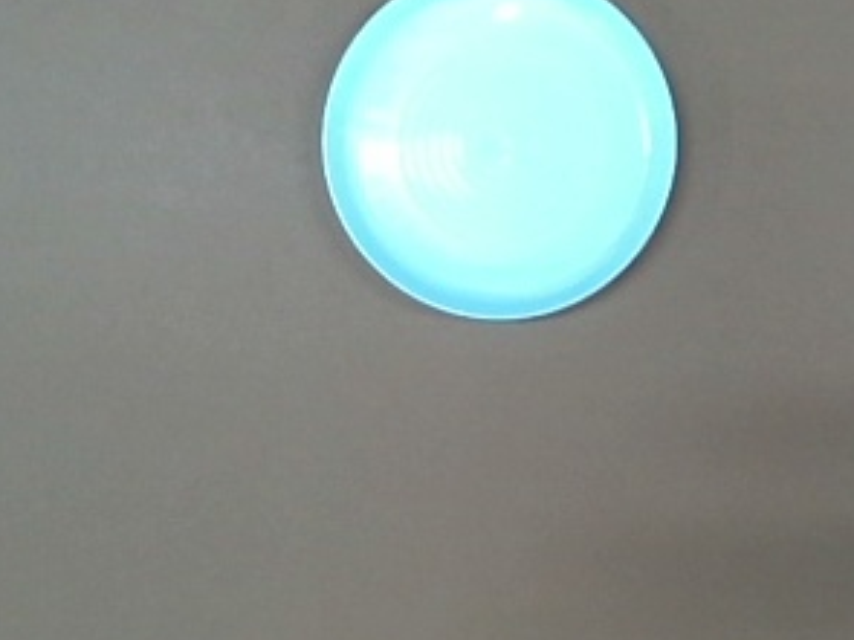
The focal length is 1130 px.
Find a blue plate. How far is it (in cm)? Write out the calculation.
Pixel: (502, 143)
Edge pixels: (322, 141), (678, 141)
Span in the image = 678 − 322 = 356 px
Real span ≈ 18.7 cm
Distance from the camera = focal length × real span ÷ span in the image = 1130 × 18.7 ÷ 356 = 59.4 cm
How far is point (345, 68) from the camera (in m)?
0.584
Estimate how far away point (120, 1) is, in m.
0.595
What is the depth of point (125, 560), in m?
0.613
